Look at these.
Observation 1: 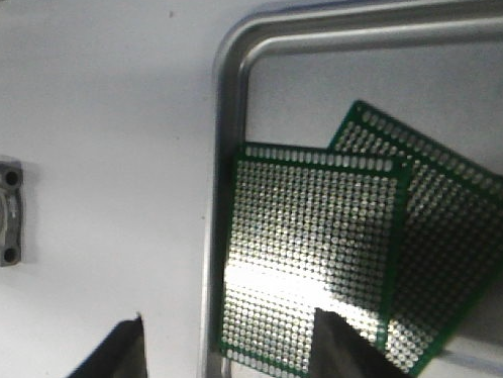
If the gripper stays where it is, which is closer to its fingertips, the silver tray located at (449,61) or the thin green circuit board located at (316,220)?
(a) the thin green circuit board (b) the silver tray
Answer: (a) the thin green circuit board
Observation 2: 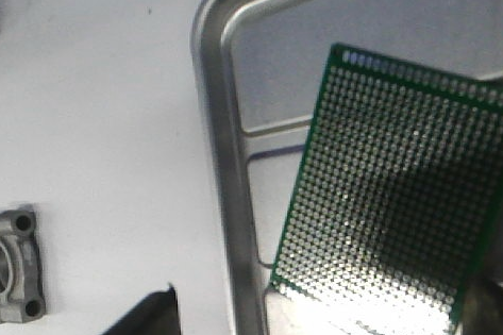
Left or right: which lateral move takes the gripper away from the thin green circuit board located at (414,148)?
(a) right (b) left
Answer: (b) left
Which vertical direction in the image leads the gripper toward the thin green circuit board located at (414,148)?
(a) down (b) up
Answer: (b) up
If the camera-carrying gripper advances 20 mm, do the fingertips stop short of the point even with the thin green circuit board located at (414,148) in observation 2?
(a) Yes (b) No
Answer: (a) Yes
